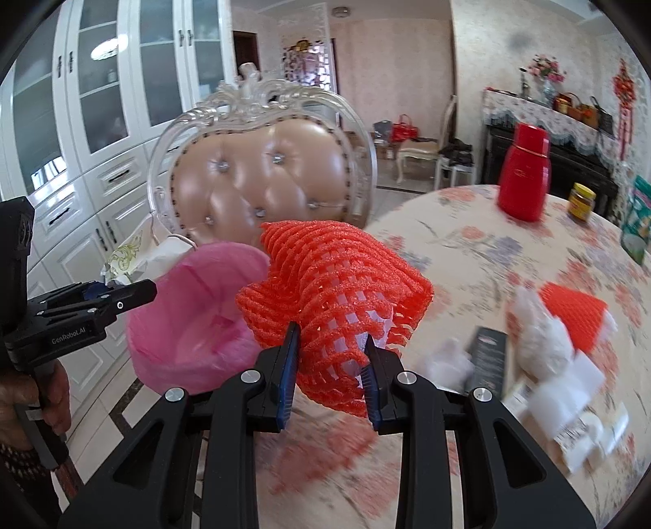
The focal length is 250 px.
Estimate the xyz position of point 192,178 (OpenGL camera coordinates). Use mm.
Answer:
(-302, 203, -481)

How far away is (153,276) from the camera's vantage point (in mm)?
175

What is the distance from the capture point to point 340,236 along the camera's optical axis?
127mm

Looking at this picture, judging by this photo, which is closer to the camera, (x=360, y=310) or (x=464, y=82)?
(x=360, y=310)

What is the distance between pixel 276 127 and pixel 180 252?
16.35 inches

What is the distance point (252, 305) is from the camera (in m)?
0.150

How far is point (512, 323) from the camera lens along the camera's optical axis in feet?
0.857

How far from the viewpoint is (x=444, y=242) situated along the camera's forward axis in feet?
1.363

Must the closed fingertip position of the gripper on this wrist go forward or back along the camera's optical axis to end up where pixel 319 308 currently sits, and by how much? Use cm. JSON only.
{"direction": "back", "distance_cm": 2.6}

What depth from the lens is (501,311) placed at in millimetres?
281

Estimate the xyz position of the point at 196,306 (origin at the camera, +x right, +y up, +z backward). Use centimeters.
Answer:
(-24.4, -7.0, -42.3)

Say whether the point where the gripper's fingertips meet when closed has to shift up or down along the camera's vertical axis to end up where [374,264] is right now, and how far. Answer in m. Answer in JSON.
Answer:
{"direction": "up", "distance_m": 0.038}

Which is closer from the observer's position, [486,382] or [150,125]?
[486,382]

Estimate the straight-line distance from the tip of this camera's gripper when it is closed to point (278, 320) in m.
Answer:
0.030

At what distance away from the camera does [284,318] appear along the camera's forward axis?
5.40 inches

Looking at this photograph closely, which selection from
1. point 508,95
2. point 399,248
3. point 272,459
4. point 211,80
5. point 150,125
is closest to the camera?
point 272,459

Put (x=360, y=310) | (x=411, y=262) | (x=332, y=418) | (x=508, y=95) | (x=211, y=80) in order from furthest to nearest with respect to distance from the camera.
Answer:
1. (x=508, y=95)
2. (x=211, y=80)
3. (x=411, y=262)
4. (x=332, y=418)
5. (x=360, y=310)

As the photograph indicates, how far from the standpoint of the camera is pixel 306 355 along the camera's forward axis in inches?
4.02

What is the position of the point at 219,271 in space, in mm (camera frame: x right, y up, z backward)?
(-188, -5, -412)

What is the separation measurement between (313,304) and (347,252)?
2.8 cm

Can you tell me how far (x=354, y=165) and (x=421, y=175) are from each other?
2.793 metres

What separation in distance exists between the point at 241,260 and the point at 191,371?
8.38 inches

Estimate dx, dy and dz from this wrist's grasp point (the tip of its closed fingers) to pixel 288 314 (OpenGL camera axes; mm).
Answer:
(-22, 11, -8)

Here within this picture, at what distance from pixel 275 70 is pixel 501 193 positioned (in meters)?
3.360

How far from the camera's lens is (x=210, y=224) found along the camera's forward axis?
53.3cm

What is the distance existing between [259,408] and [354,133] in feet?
1.814

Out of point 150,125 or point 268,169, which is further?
point 150,125
